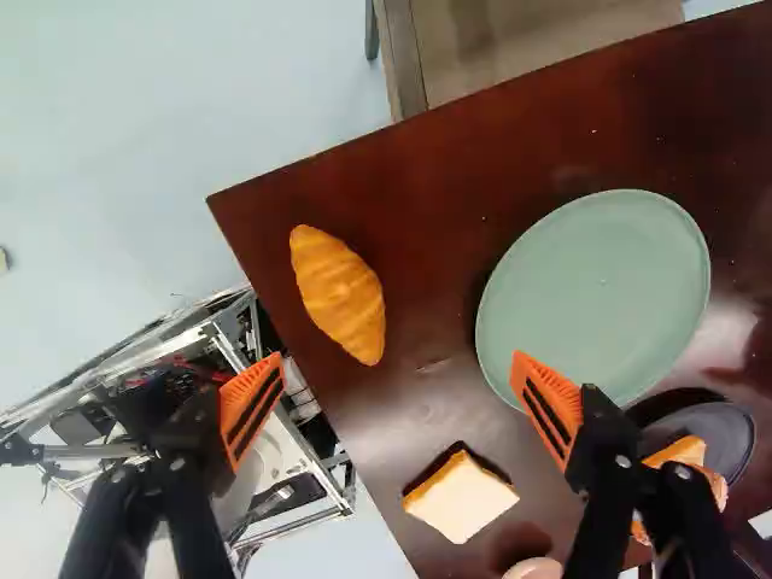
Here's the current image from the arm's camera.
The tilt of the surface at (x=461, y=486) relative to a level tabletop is 2°.
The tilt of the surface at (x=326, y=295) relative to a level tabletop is 11°.
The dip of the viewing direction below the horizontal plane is 73°.
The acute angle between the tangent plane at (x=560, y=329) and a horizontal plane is 2°.
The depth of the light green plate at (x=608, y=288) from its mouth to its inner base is 12 millimeters.
